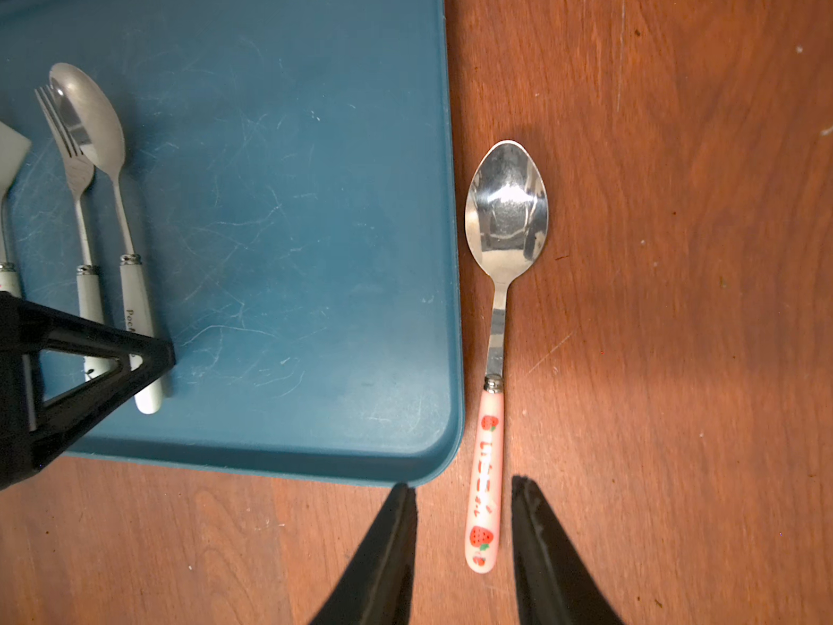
From the viewpoint of the camera, is the spoon at pixel (x=507, y=198) to the right or left of the fork at pixel (x=78, y=167)? Answer: right
Measured against the blue tray at pixel (x=277, y=92), does the fork at pixel (x=78, y=167) sit left or right in the frame? Answer: left
The spoon at pixel (x=507, y=198) is staying where it is; to get the fork at pixel (x=78, y=167) there, must it go farther from the camera or closer to it? Answer: closer
With respect to the picture, does the spoon at pixel (x=507, y=198) head down or up to reach the blue tray at pixel (x=277, y=92)? Answer: up
Hey, if I want the gripper to line up with the fork at pixel (x=78, y=167), should it head down or up in the picture? Answer: up
